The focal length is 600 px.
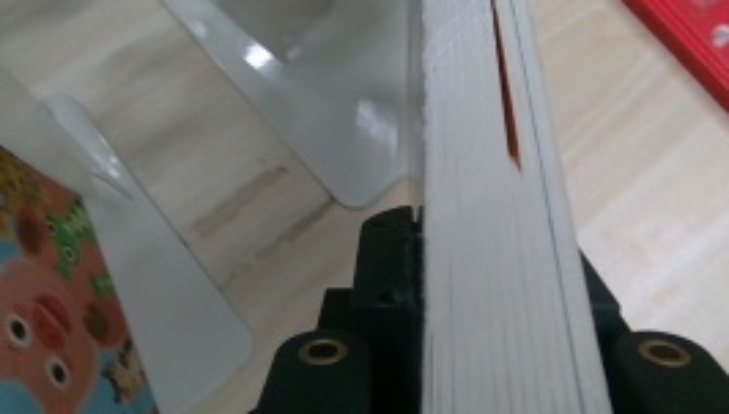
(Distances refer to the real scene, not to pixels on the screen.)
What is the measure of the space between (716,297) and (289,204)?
0.193m

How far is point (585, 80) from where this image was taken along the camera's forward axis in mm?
270

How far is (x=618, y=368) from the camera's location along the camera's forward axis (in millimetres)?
72

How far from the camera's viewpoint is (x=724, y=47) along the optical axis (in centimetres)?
26.6

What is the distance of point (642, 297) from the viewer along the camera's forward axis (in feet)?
0.827

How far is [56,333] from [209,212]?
0.077 meters

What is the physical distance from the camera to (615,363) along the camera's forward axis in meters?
0.073

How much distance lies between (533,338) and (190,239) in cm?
20.3

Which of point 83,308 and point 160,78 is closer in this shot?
point 83,308

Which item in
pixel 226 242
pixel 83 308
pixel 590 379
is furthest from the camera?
pixel 226 242

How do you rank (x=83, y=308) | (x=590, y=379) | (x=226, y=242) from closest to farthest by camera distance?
1. (x=590, y=379)
2. (x=83, y=308)
3. (x=226, y=242)

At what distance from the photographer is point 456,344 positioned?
2.65 inches

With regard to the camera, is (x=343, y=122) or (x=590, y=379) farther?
(x=343, y=122)

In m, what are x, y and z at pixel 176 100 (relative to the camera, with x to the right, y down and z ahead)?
(-0.080, -0.046, 0.261)

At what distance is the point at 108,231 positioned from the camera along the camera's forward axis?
0.810ft

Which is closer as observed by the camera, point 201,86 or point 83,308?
point 83,308

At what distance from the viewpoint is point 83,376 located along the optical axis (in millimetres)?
198

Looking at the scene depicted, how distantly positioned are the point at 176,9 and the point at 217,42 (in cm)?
2.4

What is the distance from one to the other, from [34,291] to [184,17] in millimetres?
135

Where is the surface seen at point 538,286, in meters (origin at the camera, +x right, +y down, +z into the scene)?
(0.021, 0.010, 0.072)

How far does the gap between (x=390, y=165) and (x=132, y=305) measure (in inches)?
4.67

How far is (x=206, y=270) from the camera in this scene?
24.7cm

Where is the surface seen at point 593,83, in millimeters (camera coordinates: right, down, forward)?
(107, -57, 271)
